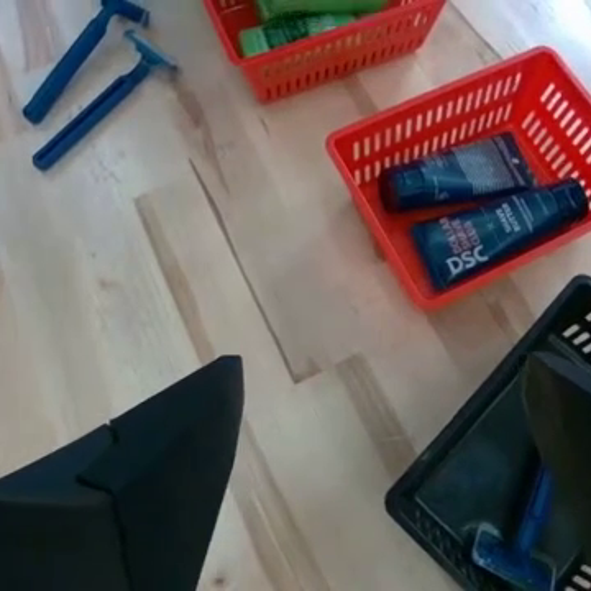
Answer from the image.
The alignment correction needed for the dark basket at column 473, row 476 in the end effector's frame is 5.8 cm right and 13.8 cm down.
Projected onto the approach axis, the distance from the fingertips to the dark basket at column 473, row 476 comes to 13.9 cm.
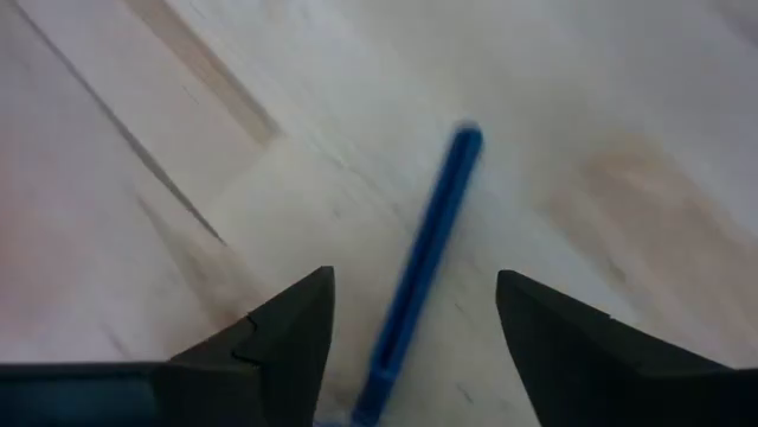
Projected onto the approach axis, the distance from the fingertips to the thin blue razor at column 422, row 261 comes to 2.0 cm.
